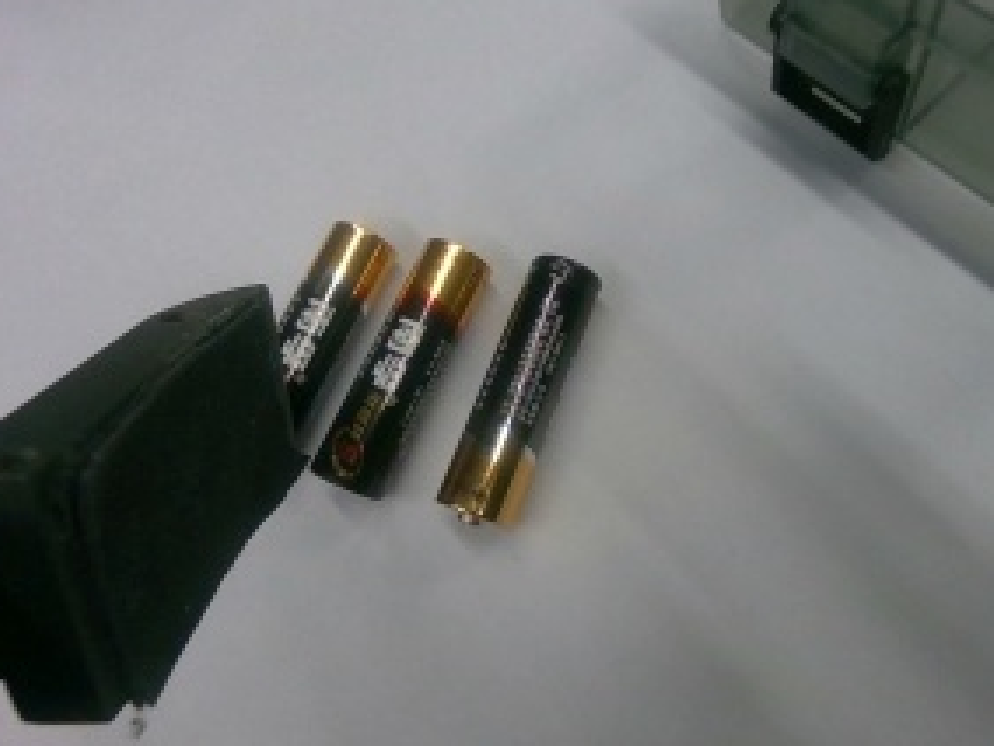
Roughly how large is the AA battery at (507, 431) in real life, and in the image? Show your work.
True size ≈ 4.9 cm
Edges: (471, 523), (575, 263)
Size in the image = √((575 - 471)² + (523 - 263)²) = 280 px
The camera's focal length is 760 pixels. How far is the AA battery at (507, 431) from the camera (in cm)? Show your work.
Distance = focal length × true size / size in the image = 760 × 4.9 / 280 = 13.3 cm
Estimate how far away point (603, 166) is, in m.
0.161
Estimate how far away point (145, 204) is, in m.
0.178
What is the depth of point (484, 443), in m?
0.132
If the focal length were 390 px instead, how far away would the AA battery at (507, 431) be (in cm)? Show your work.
Distance = focal length × true size / size in the image = 390 × 4.9 / 280 = 6.8 cm
